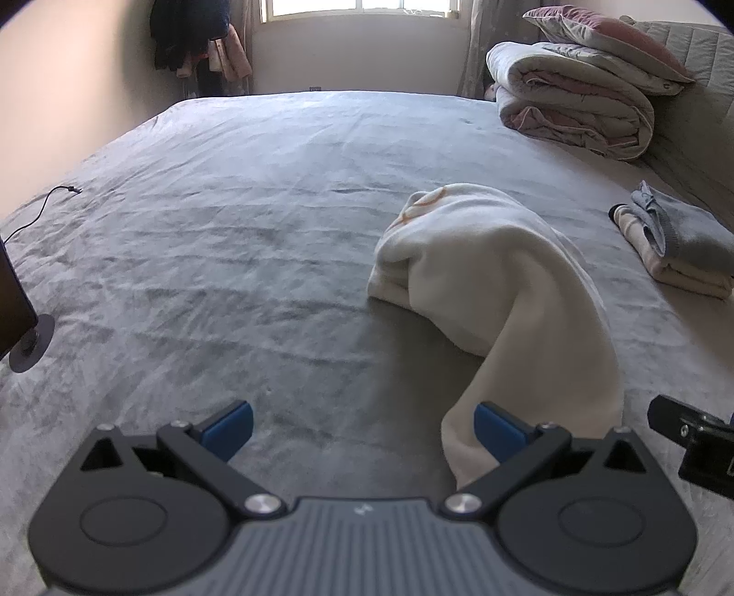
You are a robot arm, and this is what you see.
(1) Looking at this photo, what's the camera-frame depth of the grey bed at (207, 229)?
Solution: It's 368 mm away.
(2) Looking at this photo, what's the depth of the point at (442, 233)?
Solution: It's 217 mm away.
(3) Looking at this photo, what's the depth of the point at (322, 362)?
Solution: It's 238 mm away.
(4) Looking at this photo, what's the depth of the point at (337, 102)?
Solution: It's 936 mm away.
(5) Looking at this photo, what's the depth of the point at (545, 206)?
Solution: It's 420 mm away.
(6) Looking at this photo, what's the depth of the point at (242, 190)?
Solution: It's 444 mm away.
